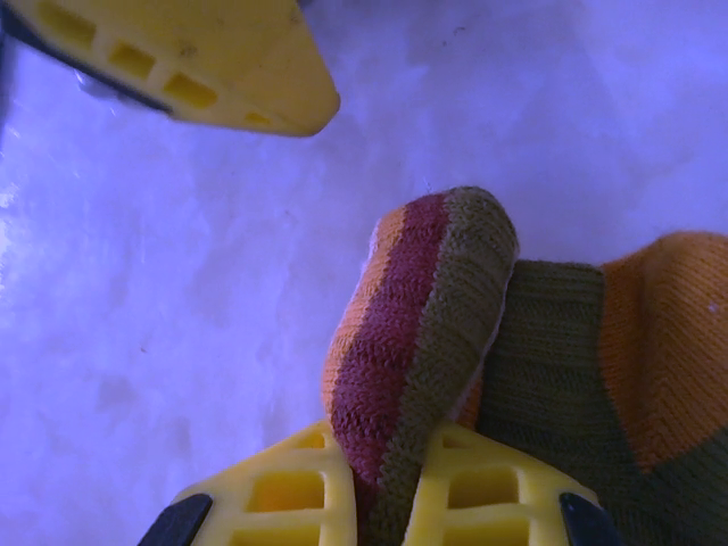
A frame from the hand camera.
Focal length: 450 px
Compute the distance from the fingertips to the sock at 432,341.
3.1 centimeters
